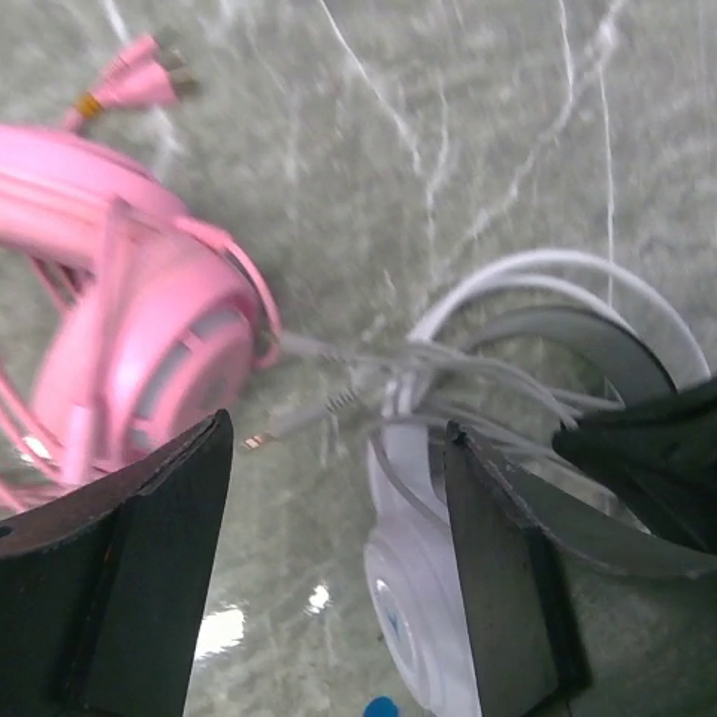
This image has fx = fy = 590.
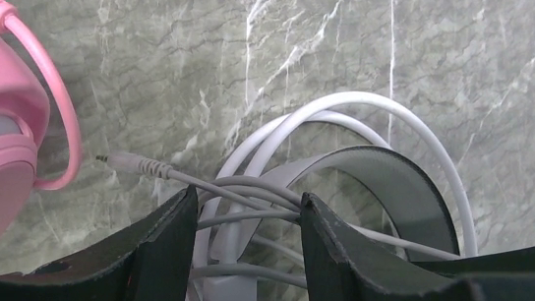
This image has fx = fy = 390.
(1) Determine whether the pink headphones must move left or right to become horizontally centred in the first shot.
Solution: right
